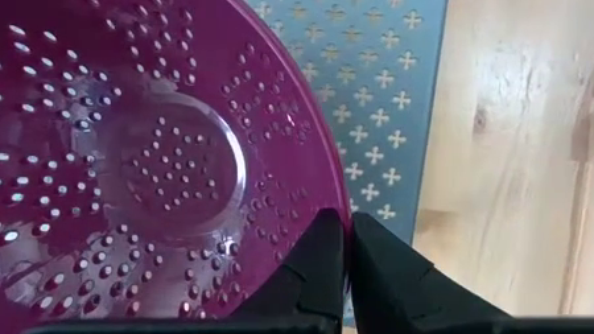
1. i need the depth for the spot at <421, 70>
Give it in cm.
About 17.0 cm.
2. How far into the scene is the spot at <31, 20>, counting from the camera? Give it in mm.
About 131 mm.
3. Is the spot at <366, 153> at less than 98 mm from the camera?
No.
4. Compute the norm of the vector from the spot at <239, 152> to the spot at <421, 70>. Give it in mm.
About 80 mm.
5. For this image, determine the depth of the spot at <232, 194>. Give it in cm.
About 16.0 cm.
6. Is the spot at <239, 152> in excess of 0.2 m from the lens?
No.
